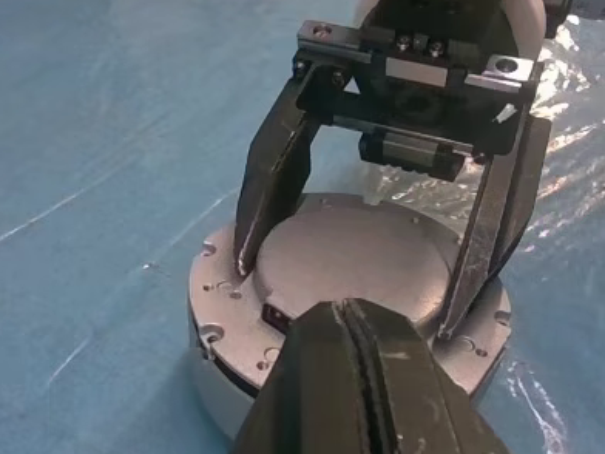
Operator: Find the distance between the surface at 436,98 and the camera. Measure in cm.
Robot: ~20cm
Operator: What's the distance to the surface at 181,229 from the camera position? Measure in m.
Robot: ~0.26m
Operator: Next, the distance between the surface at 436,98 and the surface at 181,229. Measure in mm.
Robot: ~120mm
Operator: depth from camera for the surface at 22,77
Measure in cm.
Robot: ~37cm
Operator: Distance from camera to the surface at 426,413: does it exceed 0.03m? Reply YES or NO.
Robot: YES
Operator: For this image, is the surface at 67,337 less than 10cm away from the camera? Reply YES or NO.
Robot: NO
